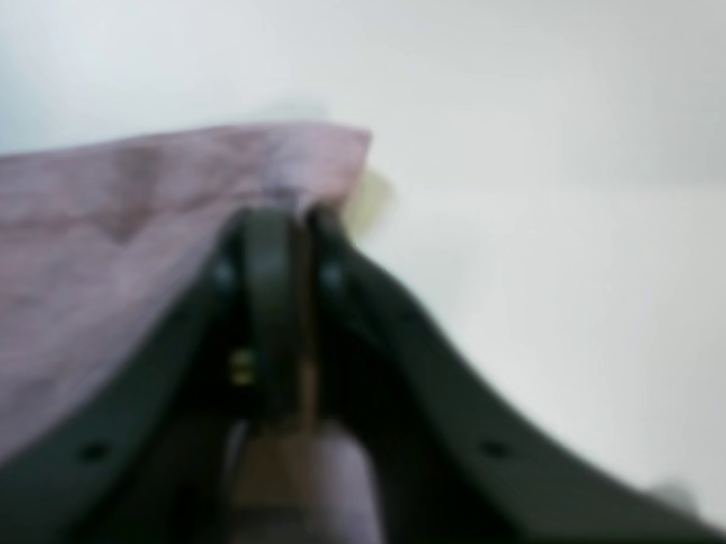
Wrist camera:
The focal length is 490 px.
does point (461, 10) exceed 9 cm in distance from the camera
Yep.

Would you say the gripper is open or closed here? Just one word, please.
Closed

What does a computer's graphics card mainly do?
Renders images for the display

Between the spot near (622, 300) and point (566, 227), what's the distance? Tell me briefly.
About 2.4 cm.

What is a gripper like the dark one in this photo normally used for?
Grasping and holding objects

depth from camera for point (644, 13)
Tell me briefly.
Approximately 13.4 cm.

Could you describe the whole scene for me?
This is a blurry close-up of dark gripper fingers at a piece of dull mauve or greyish-purple cloth. The cloth spreads across the left side of the view, and some of it also shows below the fingers. The background is plain and pale, mostly white with a bluish tint.

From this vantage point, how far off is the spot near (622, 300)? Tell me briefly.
It's about 13.4 cm away.

